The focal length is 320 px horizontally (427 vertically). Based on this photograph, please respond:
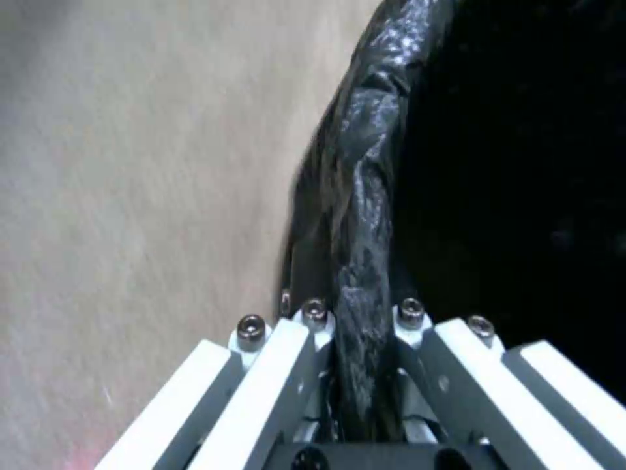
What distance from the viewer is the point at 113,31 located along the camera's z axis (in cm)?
41.1

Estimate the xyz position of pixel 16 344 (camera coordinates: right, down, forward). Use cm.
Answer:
(-28.7, 8.1, 30.3)

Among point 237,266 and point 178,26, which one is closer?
point 237,266

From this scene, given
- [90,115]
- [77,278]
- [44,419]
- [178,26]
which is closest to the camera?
[44,419]

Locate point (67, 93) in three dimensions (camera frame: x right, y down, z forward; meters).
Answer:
(-0.296, -0.125, 0.377)

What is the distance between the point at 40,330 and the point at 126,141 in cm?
17.4

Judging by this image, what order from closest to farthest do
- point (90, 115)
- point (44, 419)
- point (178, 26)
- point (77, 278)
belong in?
point (44, 419) → point (77, 278) → point (90, 115) → point (178, 26)

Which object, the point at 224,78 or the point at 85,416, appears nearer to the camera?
the point at 85,416

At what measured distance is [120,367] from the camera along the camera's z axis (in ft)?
1.04

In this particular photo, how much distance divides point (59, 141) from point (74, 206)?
6.5 centimetres

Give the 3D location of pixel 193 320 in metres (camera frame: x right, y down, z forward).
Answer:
(-0.129, 0.071, 0.341)

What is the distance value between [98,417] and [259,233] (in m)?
0.21

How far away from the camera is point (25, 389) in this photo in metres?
0.29

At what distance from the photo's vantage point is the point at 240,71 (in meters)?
0.43

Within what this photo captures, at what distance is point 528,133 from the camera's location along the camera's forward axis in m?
0.19

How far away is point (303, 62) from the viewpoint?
18.11 inches

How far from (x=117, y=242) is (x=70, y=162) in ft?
0.30

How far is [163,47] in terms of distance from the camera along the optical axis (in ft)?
1.38

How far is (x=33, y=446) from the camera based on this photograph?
11.28 inches

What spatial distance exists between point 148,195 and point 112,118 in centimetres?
8.9

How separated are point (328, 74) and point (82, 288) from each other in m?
0.37

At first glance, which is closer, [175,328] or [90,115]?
[175,328]

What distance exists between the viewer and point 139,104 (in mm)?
393
